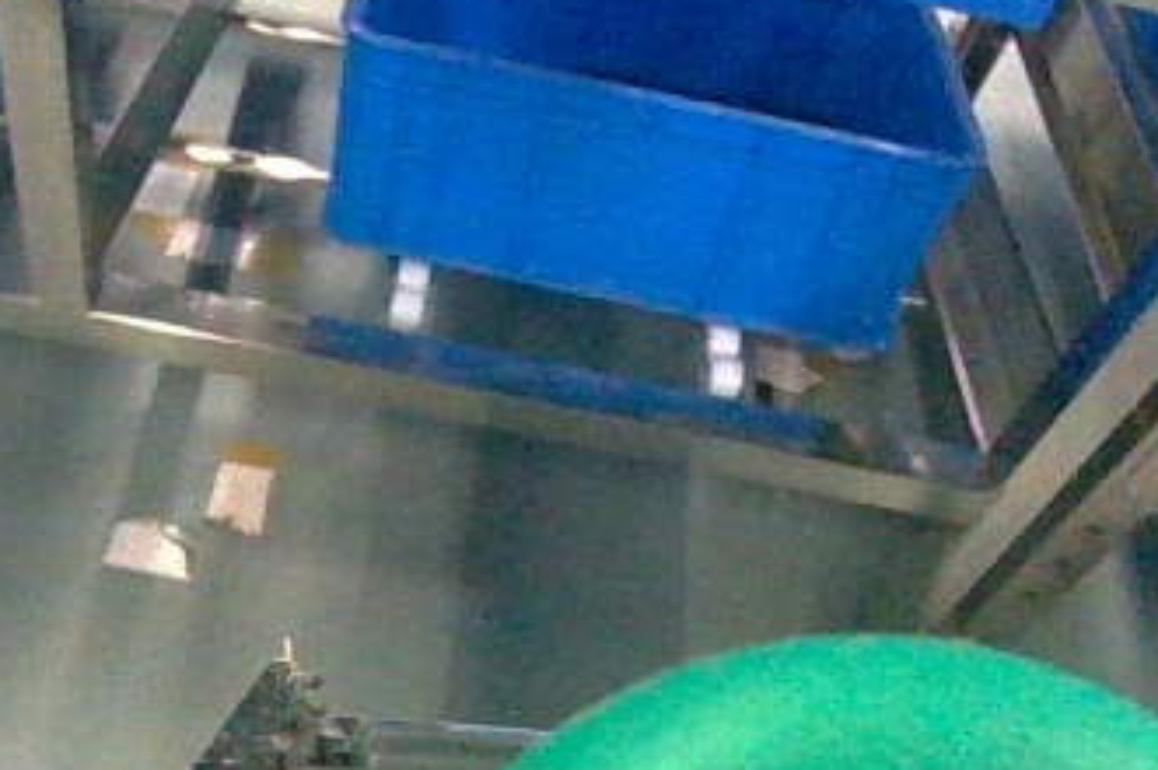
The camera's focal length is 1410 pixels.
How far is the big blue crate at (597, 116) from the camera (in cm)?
91.9
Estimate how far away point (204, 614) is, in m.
1.093
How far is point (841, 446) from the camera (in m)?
0.944
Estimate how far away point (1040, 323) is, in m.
0.995
